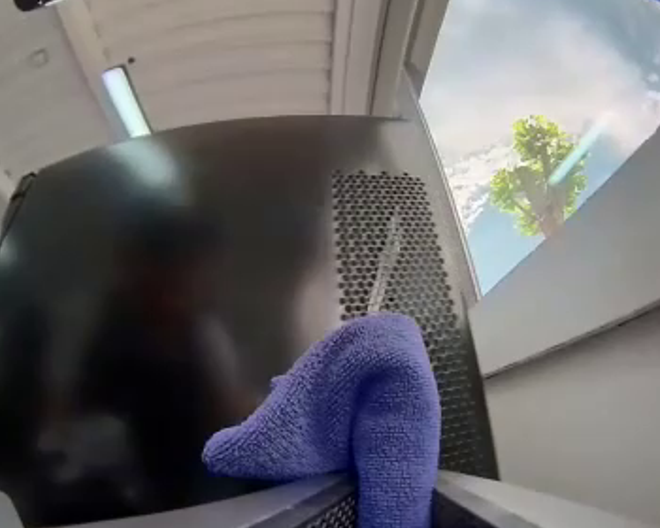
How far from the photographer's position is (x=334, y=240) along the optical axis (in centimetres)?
16.5

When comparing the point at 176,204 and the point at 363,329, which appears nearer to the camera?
the point at 363,329

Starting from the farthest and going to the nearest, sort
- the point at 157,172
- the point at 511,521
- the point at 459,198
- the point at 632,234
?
the point at 459,198, the point at 157,172, the point at 632,234, the point at 511,521

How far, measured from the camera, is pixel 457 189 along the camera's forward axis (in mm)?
1276

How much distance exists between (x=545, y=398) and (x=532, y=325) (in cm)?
9.3

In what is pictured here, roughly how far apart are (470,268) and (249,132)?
40.97 inches

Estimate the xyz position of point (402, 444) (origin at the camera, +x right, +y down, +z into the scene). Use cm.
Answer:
(1.8, 4.9, 6.5)

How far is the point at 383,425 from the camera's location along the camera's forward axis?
69 mm

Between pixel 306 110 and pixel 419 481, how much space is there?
3.172m

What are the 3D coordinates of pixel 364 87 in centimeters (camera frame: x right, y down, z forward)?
(23.4, -147.8, 228.5)

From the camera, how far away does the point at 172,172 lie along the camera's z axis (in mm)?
199

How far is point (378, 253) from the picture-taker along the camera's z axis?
0.529 ft

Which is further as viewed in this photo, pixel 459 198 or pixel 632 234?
pixel 459 198

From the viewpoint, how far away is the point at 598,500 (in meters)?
0.123

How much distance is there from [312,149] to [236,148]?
0.178 ft

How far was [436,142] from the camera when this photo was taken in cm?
149.9

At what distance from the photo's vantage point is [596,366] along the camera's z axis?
169mm

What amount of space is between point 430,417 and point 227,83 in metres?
3.108

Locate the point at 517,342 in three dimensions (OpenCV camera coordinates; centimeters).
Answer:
(20.2, 7.9, 25.6)

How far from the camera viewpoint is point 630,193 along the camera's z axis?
128mm

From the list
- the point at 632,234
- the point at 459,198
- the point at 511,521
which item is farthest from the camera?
the point at 459,198

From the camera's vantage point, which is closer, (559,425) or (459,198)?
(559,425)

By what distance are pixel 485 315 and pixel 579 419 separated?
0.566 ft
